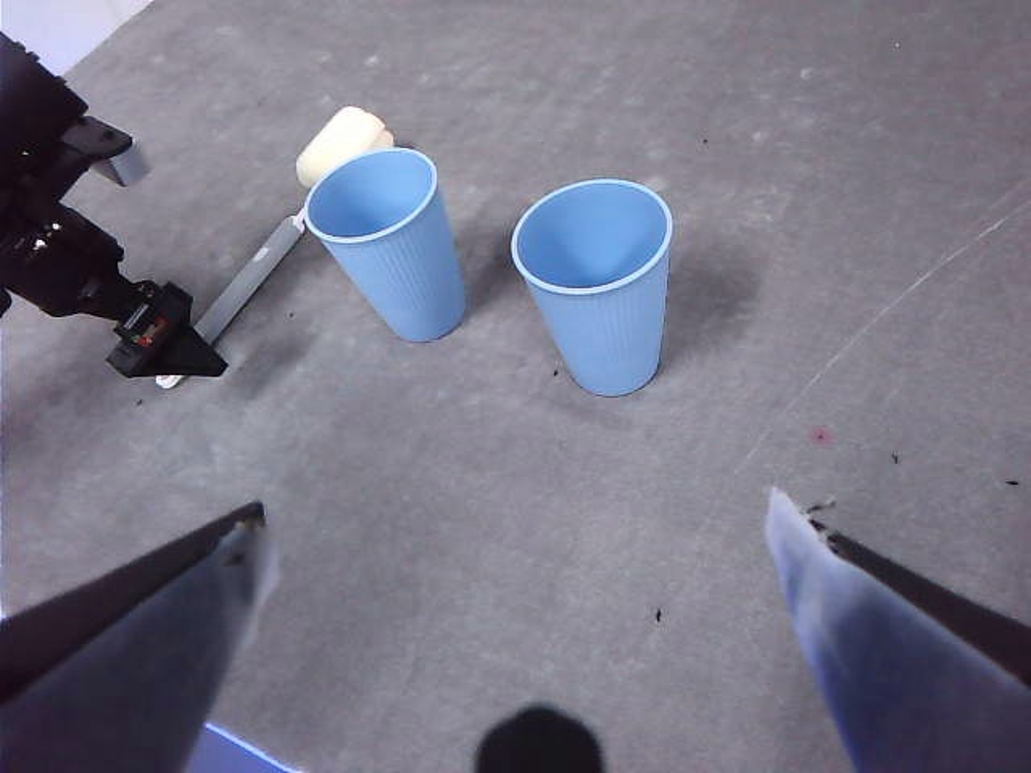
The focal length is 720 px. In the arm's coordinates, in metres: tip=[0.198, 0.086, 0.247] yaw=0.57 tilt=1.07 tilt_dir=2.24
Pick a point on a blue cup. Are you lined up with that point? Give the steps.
Blue cup: at (374, 210)
Where the gripper would land, going straight down: below the picture
Gap right in the picture ≈ -0.124 m
Gap up in the picture ≈ 0.314 m
Picture right, in the arm's axes = (cos(yaw), sin(yaw)) = (cos(0.57), sin(0.57)) = (0.842, 0.540)
Picture up, in the arm's axes = (-sin(yaw), cos(yaw)) = (-0.540, 0.842)
Move = gap right · picture right + gap up · picture up = -0.124 · (0.842, 0.540) + 0.314 · (-0.540, 0.842) = (-0.274, 0.197) m
New position = tip + move = (0.198, 0.086) + (-0.274, 0.197) = (-0.076, 0.283) m
Distance to move = √((-0.274)² + 0.197²) = 0.337 m
Lined up (within 0.02 m)? 0.337 ≥ 0.02, so no
